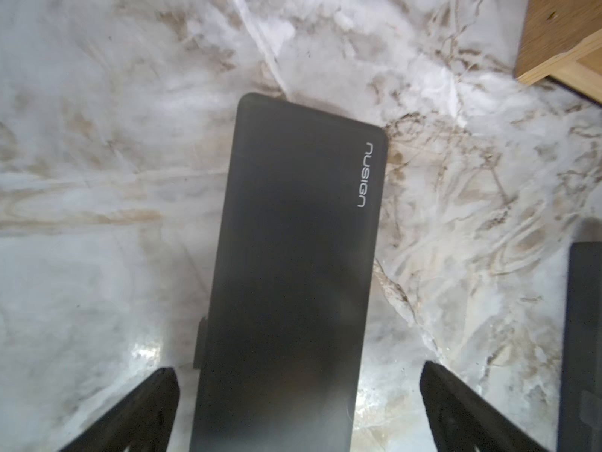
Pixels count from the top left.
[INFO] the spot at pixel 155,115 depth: 0.119 m
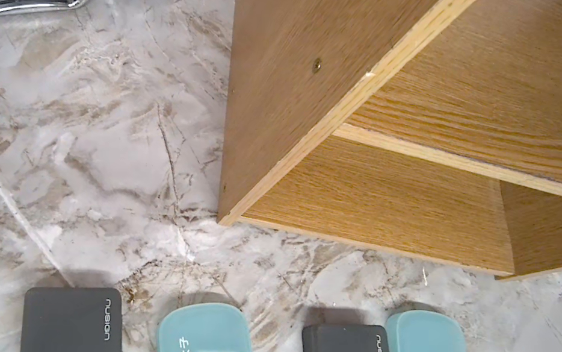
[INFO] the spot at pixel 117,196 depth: 0.324 m
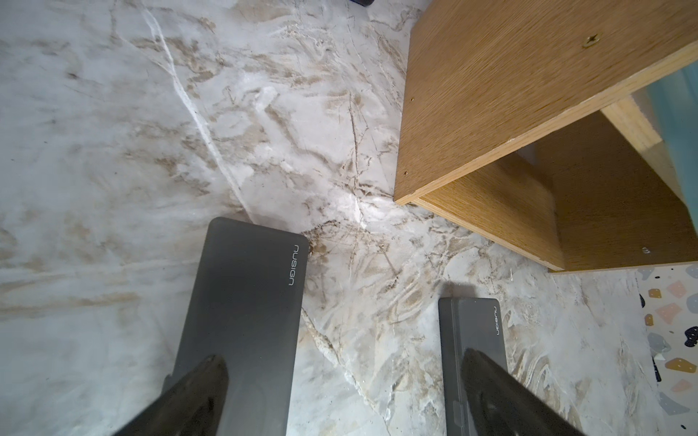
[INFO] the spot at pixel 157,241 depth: 0.161 m
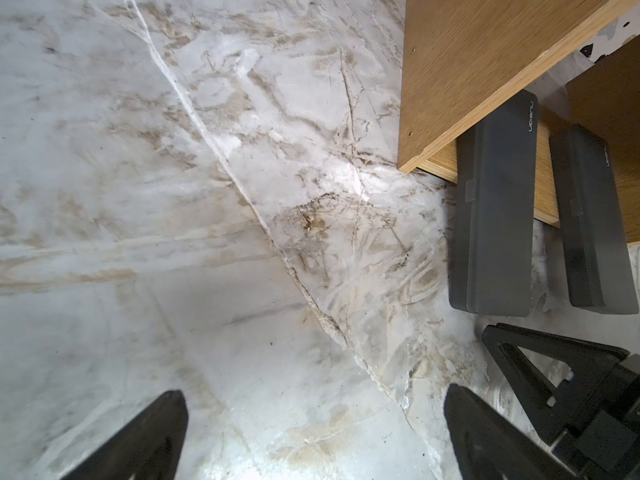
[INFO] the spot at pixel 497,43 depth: 0.171 m
